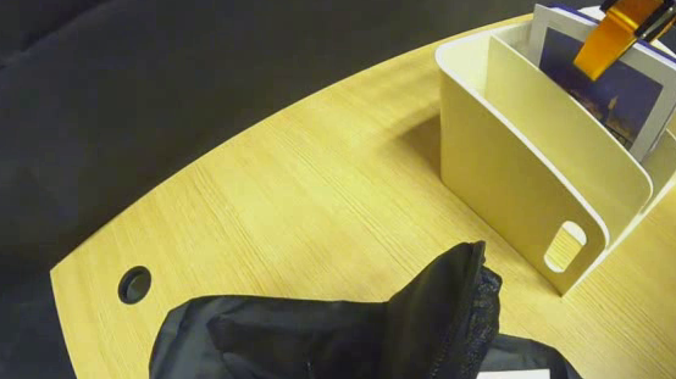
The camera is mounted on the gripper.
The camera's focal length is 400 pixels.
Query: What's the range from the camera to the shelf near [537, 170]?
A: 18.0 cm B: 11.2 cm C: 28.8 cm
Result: C
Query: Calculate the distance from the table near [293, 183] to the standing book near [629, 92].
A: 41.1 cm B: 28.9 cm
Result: A
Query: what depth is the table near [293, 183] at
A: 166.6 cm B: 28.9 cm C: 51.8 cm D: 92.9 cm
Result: C
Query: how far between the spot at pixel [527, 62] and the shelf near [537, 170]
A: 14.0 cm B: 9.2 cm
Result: A
